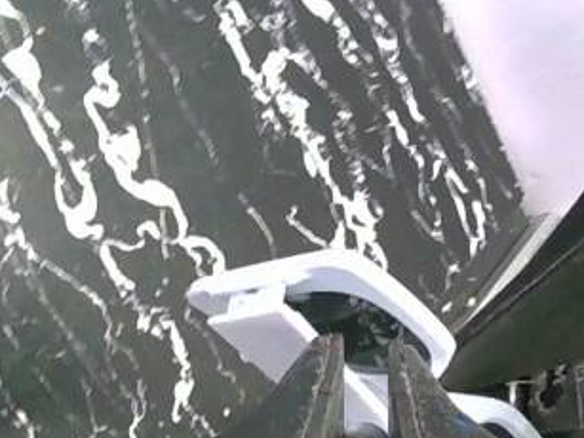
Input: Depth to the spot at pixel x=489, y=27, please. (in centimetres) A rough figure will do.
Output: ~69cm
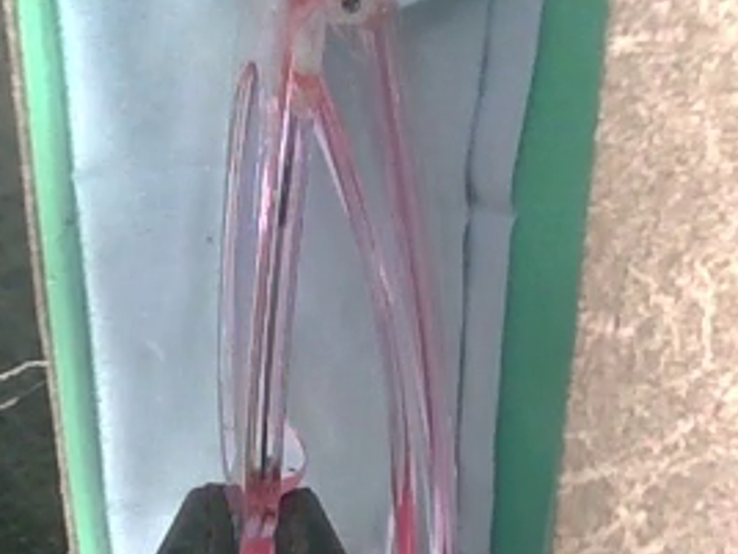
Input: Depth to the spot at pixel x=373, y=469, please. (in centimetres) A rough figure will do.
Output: ~16cm
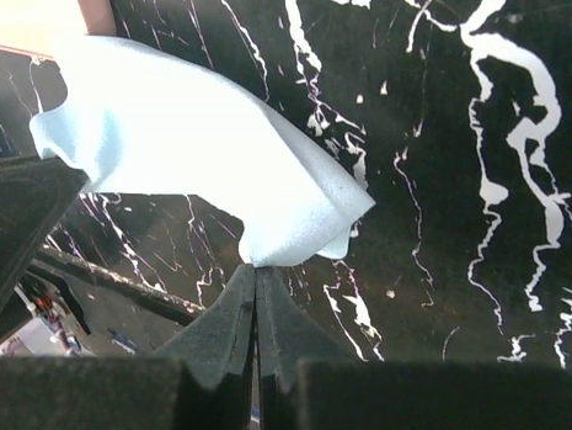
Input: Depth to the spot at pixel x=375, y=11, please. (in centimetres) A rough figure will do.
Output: ~12cm
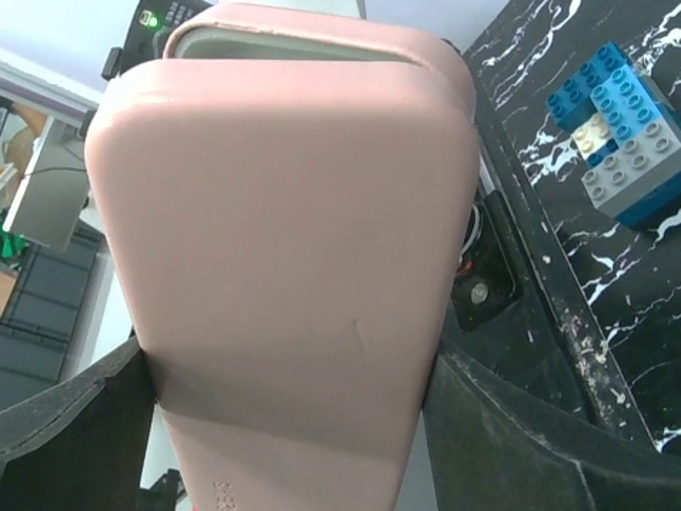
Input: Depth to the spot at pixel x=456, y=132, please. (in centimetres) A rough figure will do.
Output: ~9cm
